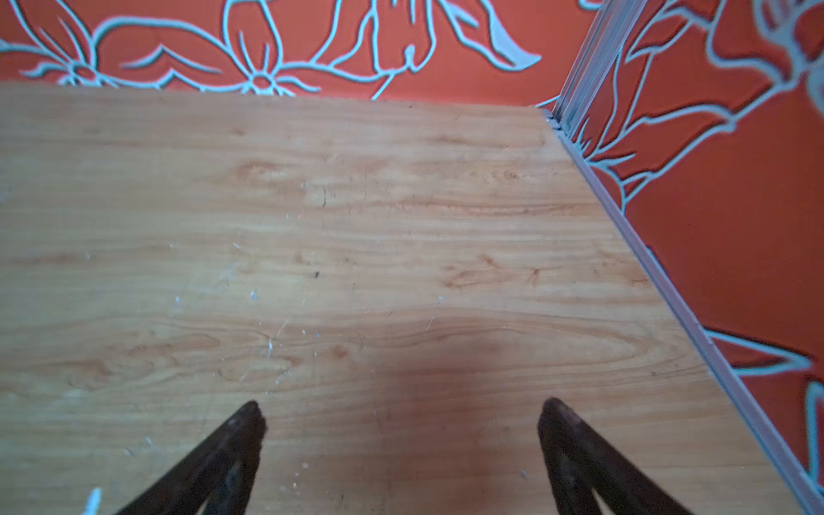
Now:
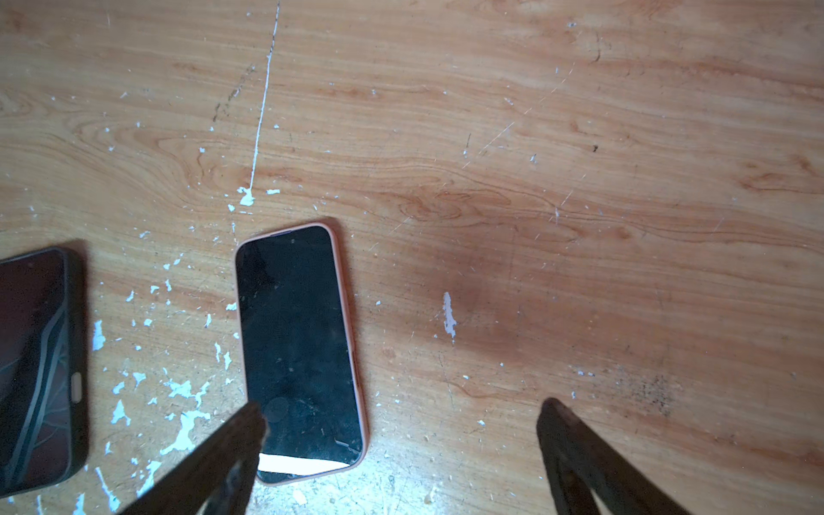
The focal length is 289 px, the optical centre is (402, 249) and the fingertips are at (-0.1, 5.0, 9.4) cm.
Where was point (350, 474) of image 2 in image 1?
out of view
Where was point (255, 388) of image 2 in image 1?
out of view
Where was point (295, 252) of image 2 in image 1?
out of view
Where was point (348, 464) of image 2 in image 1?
out of view
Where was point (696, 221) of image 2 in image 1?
[410, 324]
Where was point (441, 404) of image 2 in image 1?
out of view
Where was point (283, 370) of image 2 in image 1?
out of view
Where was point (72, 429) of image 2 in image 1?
out of view
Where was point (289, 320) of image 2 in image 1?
out of view
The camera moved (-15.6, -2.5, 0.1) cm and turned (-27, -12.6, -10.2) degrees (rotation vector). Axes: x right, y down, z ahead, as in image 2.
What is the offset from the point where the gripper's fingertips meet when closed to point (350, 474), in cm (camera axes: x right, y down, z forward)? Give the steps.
Match in image 1: out of view, so can't triangulate
Depth by eye ~ 18.7 cm
Right of the camera ~ -3.4 cm
Down from the camera ~ 13.7 cm
Offset = (right, down, depth) - fingertips = (-3.4, 13.7, 18.7) - (-0.1, 5.0, 9.4) = (-3.3, 8.7, 9.3) cm
Would the fingertips close on that exact spot? no
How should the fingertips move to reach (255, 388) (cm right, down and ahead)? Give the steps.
Match in image 1: out of view, so can't triangulate
Depth by eye ~ 19.0 cm
Right of the camera ~ -9.7 cm
Down from the camera ~ 8.6 cm
Offset = (right, down, depth) - fingertips = (-9.7, 8.6, 19.0) - (-0.1, 5.0, 9.4) = (-9.6, 3.6, 9.6) cm
Would the fingertips close on that exact spot? no
